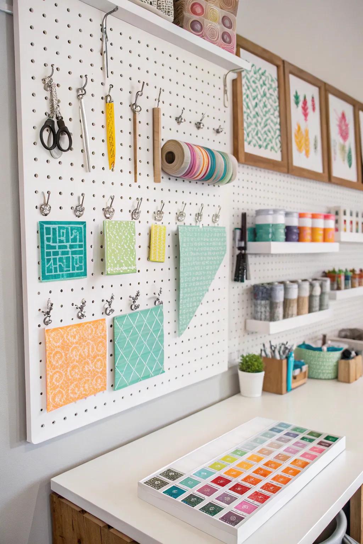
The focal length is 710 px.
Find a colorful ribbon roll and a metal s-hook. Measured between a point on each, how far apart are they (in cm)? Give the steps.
Colorful ribbon roll: at (198, 163), depth ~ 175.2 cm
Metal s-hook: at (105, 36), depth ~ 159.4 cm
Offset across the image ~ 33.8 cm
Depth offset = 175.2 - 159.4 = 15.8 cm
Straight-line distance = sqrt(offset across the image**2 + depth offset**2) = sqrt(33.8**2 + 15.8**2) = 37.3 cm
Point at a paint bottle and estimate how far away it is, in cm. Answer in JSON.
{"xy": [276, 302], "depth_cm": 212.3}
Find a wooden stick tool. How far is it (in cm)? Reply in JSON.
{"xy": [156, 140], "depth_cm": 173.1}
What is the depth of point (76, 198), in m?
1.557
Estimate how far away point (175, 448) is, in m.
1.695
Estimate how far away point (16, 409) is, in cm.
149.5
